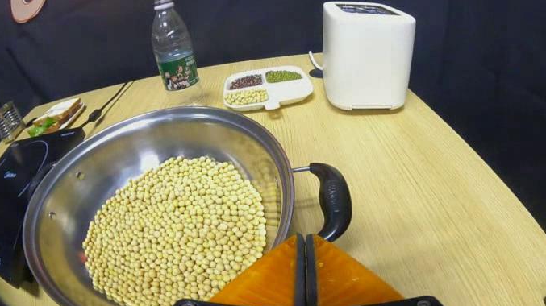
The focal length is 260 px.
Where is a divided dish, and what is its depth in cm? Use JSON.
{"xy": [268, 88], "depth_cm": 44.0}
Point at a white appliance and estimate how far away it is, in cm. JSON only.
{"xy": [367, 55], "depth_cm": 32.2}
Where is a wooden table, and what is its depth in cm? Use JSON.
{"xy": [430, 210], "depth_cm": 22.0}
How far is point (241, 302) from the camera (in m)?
0.075
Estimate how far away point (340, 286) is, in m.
0.085
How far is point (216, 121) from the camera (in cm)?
27.3
